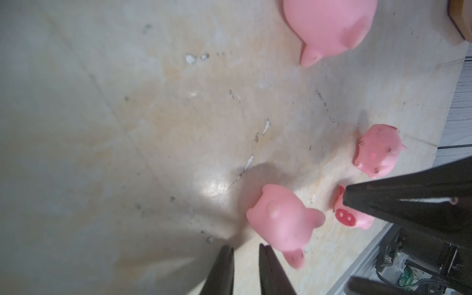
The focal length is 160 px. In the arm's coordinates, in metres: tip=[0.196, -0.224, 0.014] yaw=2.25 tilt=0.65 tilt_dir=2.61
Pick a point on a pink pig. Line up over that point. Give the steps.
Pink pig: pixel (281, 218)
Where the gripper would land: (237, 244)
Offset right in the picture ≈ 0.011 m
Offset up in the picture ≈ 0.023 m
Picture right, in the arm's axes = (cos(yaw), sin(yaw)) = (cos(2.25), sin(2.25)) = (-0.628, 0.778)
Picture up, in the arm's axes = (-sin(yaw), cos(yaw)) = (-0.778, -0.628)
Move = offset right × picture right + offset up × picture up = 0.011 × (-0.628, 0.778) + 0.023 × (-0.778, -0.628) = (-0.025, -0.006) m
Target = tip + move = (0.196, -0.224) + (-0.025, -0.006) = (0.171, -0.230) m
Length of the move = √((-0.025)² + (-0.006)²) = 0.026 m
Already lined up (within 0.02 m)? 0.026 ≥ 0.02, so no
